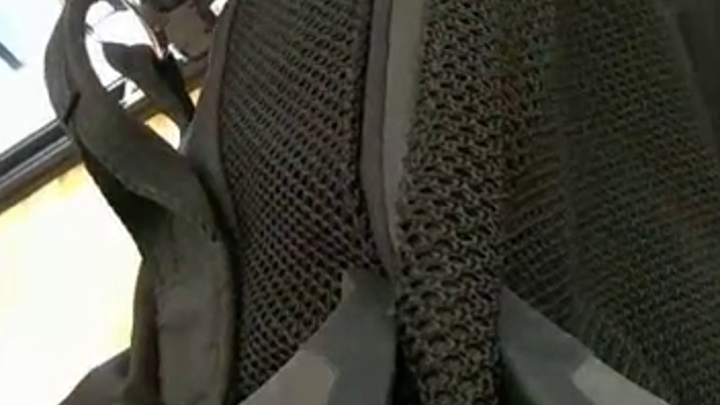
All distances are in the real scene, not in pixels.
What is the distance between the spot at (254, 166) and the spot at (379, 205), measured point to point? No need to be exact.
I get 4 centimeters.
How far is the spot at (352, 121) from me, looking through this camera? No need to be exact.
The camera is 11 centimeters from the spot at (352, 121).
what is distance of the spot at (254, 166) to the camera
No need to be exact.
13 centimeters from the camera.
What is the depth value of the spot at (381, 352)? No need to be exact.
That's 8 centimeters.
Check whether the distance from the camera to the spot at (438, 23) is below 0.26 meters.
yes
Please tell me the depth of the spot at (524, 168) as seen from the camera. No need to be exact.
It's roughly 12 centimeters from the lens.
